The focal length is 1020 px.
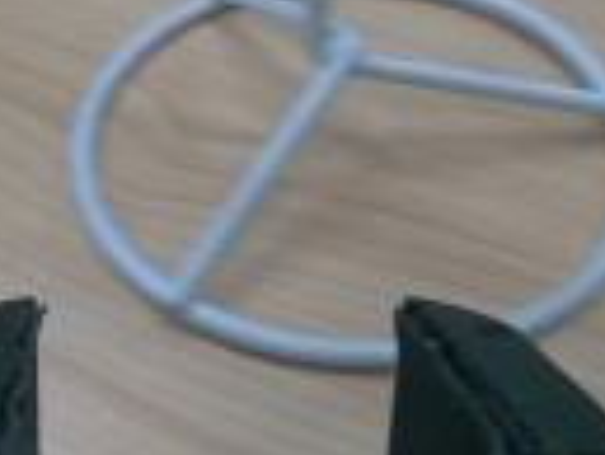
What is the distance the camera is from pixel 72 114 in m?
0.264

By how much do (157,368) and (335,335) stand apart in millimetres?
38

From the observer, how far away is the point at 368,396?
0.680 ft

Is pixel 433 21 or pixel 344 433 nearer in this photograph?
pixel 344 433

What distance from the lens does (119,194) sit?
0.244m

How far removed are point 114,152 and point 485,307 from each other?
3.81 inches

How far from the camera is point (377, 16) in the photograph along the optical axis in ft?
0.964

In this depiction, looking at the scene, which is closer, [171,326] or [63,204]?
[171,326]

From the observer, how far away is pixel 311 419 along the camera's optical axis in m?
0.203

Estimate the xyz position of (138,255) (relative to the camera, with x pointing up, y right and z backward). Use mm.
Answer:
(-6, -38, -230)

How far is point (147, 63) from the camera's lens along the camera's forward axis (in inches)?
10.94

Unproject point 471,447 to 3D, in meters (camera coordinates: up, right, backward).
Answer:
(-0.018, 0.013, -0.086)

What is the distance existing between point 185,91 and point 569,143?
0.314ft

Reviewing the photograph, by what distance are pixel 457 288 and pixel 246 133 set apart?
0.224 feet

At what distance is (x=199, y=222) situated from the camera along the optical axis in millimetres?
239

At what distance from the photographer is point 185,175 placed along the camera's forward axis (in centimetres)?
24.9

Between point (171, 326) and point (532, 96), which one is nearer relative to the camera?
point (171, 326)
